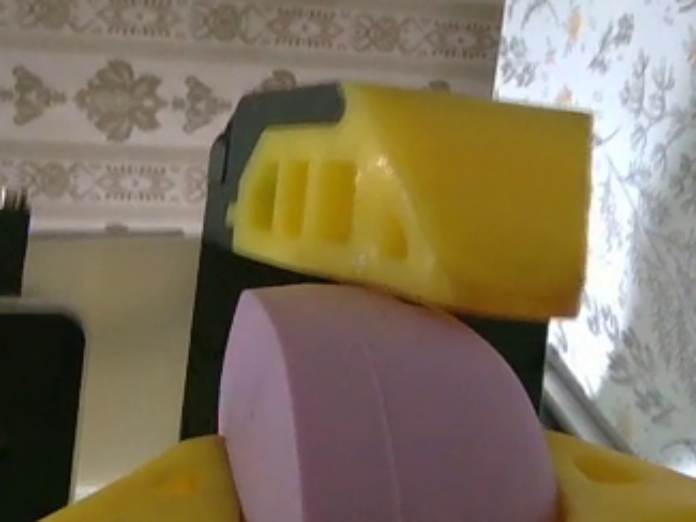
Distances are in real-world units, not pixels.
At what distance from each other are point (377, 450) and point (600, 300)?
431 millimetres

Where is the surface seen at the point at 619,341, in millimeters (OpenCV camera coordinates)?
(149, 43, 459)

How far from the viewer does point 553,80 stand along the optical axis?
1.768 feet

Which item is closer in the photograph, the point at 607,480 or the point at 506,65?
the point at 607,480

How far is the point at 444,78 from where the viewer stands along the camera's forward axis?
72.2 centimetres

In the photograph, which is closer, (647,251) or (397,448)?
(397,448)

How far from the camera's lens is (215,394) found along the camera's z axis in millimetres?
158

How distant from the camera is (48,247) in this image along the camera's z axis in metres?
0.159

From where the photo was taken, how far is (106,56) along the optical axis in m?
0.671

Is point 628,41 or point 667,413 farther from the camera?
point 628,41

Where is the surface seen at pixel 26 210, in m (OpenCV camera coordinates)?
(-0.059, -0.009, 0.154)

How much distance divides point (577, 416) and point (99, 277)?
1.317ft

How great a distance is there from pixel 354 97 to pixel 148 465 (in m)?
0.049

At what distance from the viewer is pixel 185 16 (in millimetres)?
668

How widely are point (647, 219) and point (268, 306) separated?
378 millimetres

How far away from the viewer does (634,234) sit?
0.441 meters

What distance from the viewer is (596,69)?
1.577ft

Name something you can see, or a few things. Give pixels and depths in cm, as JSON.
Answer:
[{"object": "purple charging case", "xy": [371, 403], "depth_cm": 7.7}]
